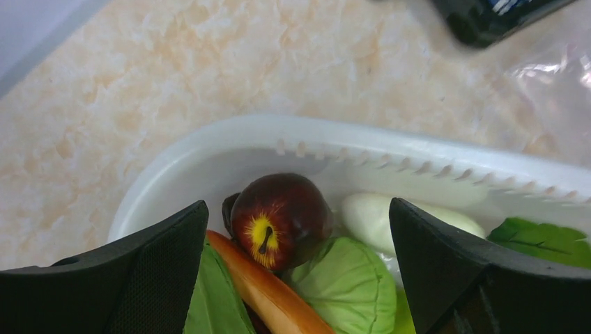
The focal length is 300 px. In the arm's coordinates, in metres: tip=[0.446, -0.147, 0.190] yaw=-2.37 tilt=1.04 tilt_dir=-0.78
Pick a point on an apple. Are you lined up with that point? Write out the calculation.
Apple: pixel (277, 215)
Going straight down, the gripper lands at: (303, 209)
Offset right in the picture: about -0.016 m
Offset up in the picture: about -0.004 m
Picture right, in the arm's axes = (cos(yaw), sin(yaw)) = (cos(-2.37), sin(-2.37)) = (-0.717, -0.697)
Picture up, in the arm's axes = (-sin(yaw), cos(yaw)) = (0.697, -0.717)
Move = offset right * picture right + offset up * picture up = -0.016 * (-0.717, -0.697) + (-0.004) * (0.697, -0.717) = (0.009, 0.014) m
Goal = tip + move = (0.446, -0.147) + (0.009, 0.014) = (0.455, -0.133) m
Distance to move = sqrt(0.009^2 + 0.014^2) = 0.017 m
Lined up (within 0.02 m)? 0.017 < 0.02, so yes
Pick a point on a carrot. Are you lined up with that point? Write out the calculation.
Carrot: pixel (288, 316)
Going straight down, the gripper lands at: (303, 209)
Offset right in the picture: about -0.009 m
Offset up in the picture: about -0.068 m
Picture right, in the arm's axes = (cos(yaw), sin(yaw)) = (cos(-2.37), sin(-2.37)) = (-0.717, -0.697)
Picture up, in the arm's axes = (-sin(yaw), cos(yaw)) = (0.697, -0.717)
Move = offset right * picture right + offset up * picture up = -0.009 * (-0.717, -0.697) + (-0.068) * (0.697, -0.717) = (-0.041, 0.055) m
Goal = tip + move = (0.446, -0.147) + (-0.041, 0.055) = (0.405, -0.092) m
Distance to move = sqrt((-0.041)^2 + 0.055^2) = 0.069 m
Lined up (within 0.02 m)? 0.069 >= 0.02, so no
